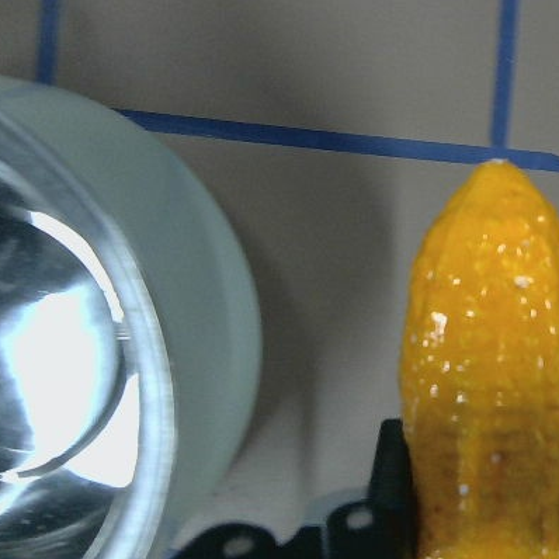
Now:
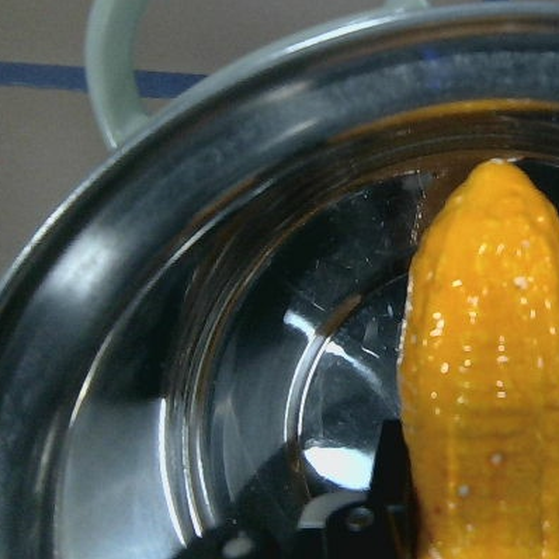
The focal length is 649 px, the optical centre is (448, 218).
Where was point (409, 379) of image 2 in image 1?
moved
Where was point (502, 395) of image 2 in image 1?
moved
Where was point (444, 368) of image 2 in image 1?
moved
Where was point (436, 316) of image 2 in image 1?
moved
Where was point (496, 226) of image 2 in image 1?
moved
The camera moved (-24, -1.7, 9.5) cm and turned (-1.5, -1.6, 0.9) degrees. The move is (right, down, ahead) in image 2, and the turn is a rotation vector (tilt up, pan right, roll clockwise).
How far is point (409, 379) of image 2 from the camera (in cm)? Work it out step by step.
Match in image 1: it moved, so can't triangulate
Estimated depth ~ 13.9 cm
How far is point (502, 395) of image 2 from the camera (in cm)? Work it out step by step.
Match in image 1: it moved, so can't triangulate
Estimated depth ~ 13.3 cm
